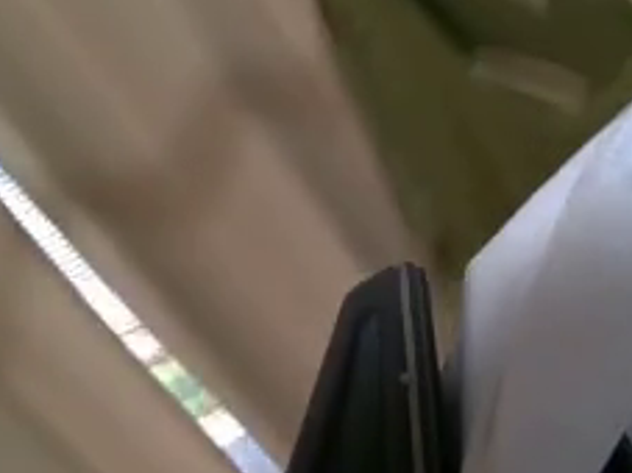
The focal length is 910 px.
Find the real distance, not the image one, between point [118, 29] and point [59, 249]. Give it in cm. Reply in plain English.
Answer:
From point [118, 29] to point [59, 249] it is 17.3 centimetres.
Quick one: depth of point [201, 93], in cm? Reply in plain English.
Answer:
As far as I can tell, point [201, 93] is 69.4 centimetres from the camera.
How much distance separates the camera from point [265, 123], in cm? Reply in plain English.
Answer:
Seen from the camera, point [265, 123] lies at a depth of 73.6 centimetres.
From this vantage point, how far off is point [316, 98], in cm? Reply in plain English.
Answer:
The camera is separated from point [316, 98] by 75.2 centimetres.
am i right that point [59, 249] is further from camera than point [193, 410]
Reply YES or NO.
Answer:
NO
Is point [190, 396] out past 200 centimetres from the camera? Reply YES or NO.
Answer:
NO
